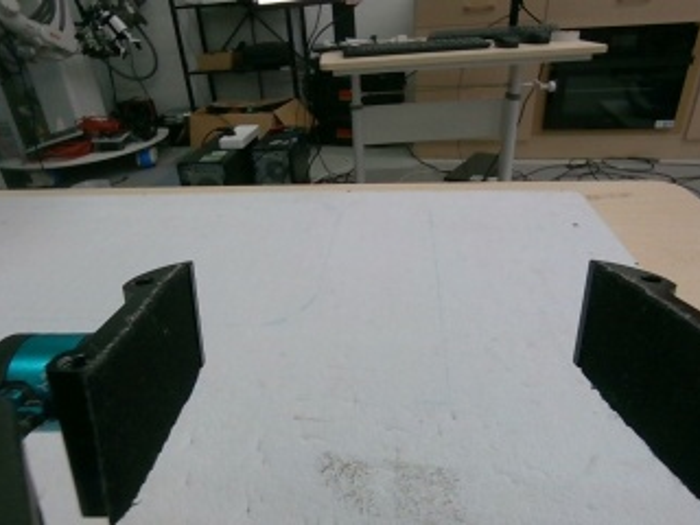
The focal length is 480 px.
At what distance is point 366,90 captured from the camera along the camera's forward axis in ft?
8.54

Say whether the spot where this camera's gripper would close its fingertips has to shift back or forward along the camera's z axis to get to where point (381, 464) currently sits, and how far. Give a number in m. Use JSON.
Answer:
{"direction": "forward", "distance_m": 0.069}

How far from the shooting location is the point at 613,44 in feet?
7.44

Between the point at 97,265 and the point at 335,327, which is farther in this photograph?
the point at 97,265

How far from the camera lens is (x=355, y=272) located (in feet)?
1.01

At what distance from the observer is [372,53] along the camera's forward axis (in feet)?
4.76

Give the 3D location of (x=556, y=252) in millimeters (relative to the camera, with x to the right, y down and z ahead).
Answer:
(138, -7, 321)

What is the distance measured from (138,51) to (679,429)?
12.072 feet

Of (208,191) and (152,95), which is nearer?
(208,191)

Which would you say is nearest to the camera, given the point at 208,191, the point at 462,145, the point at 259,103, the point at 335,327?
the point at 335,327

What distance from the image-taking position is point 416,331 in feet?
0.83

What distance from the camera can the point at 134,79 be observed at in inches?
126.61

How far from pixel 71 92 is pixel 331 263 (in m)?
3.02

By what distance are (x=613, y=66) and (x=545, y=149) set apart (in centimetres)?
47.9

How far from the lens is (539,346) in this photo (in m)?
0.24

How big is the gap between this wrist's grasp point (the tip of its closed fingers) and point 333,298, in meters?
0.17

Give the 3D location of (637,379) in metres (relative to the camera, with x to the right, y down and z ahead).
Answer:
(0.051, 0.021, 0.086)

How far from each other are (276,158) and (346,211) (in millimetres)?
1427

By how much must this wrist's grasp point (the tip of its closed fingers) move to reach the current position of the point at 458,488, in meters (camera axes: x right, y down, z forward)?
(0.033, 0.075, 0.059)

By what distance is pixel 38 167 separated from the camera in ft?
8.40

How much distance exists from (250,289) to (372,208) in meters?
0.15

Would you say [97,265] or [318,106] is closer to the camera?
[97,265]

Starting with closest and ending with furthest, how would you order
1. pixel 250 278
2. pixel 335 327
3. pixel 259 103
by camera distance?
pixel 335 327, pixel 250 278, pixel 259 103

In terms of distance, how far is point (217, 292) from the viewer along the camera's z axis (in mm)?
295

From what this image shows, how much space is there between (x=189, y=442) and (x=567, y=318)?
19.9 cm

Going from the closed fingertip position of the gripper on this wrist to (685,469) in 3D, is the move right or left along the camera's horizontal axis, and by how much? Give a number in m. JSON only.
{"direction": "right", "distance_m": 0.046}

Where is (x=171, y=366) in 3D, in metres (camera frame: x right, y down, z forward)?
(-0.032, 0.019, 0.085)
